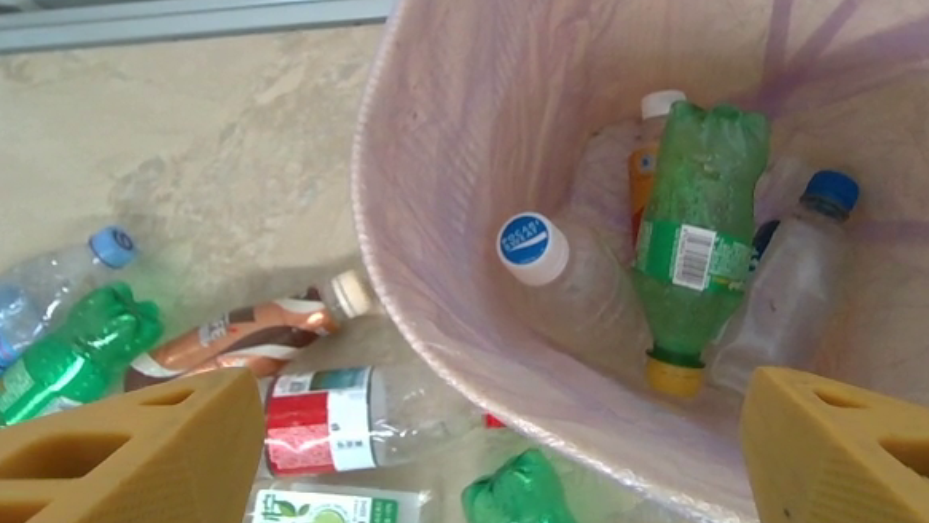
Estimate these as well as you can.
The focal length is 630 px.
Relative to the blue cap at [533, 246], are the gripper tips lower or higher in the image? lower
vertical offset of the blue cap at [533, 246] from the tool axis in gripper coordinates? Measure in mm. 92 millimetres down
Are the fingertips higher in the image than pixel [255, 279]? no
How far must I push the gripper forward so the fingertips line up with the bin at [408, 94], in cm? 11.7 centimetres
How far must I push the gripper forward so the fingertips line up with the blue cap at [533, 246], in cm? 17.8 centimetres
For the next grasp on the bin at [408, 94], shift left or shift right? left
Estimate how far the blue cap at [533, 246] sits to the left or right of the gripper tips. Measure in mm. 14 millimetres to the right
